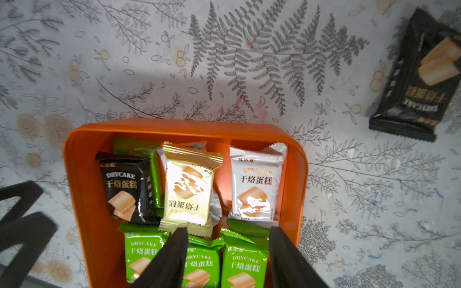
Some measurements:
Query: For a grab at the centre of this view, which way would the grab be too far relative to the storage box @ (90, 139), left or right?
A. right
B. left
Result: A
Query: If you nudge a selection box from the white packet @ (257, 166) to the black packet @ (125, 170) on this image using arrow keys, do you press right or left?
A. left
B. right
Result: A
